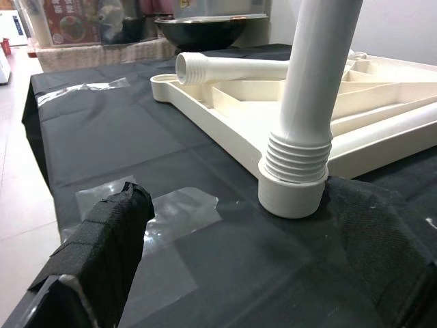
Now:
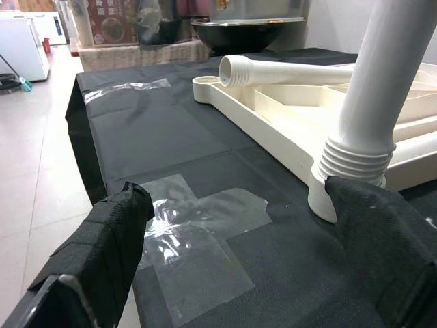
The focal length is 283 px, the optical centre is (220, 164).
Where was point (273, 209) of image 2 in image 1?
[223, 206]
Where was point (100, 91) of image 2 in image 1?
[55, 93]
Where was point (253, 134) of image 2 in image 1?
[209, 131]
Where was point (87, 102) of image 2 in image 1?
[40, 104]
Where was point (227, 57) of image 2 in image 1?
[182, 55]
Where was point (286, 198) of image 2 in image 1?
[237, 194]
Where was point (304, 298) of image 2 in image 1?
[246, 295]
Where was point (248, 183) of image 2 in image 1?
[200, 181]
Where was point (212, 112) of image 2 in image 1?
[171, 111]
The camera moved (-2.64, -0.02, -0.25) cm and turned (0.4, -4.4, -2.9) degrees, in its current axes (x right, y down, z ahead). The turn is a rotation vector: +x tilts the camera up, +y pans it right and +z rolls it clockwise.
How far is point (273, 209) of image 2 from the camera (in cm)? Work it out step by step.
Same point in image 1: (223, 206)
Lens distortion: small
With the camera's turn undone = (223, 206) rotated by (-0.4, 4.4, 2.9) degrees = (243, 209)
Disparity in x = 243 - 273 = -30 px
Pixels from centre = 243 - 220 = 23 px
Depth = (focal length × move right - pixels from centre × move ahead) / disparity = (283 × (-2.64) - 23 × (-0.25)) / (-30) = (-747.12 - (-5.75)) / (-30) = -741.37 / (-30) = 24.7 cm
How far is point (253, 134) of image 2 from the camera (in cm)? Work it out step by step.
Same point in image 1: (209, 131)
Lens distortion: small
With the camera's turn undone = (209, 131) rotated by (-0.4, 4.4, 2.9) degrees = (232, 133)
Disparity in x = 232 - 253 = -21 px
Pixels from centre = 232 - 220 = 12 px
Depth = (focal length × move right - pixels from centre × move ahead) / disparity = (283 × (-2.64) - 12 × (-0.25)) / (-21) = (-747.12 - (-3)) / (-21) = -744.12 / (-21) = 35.4 cm
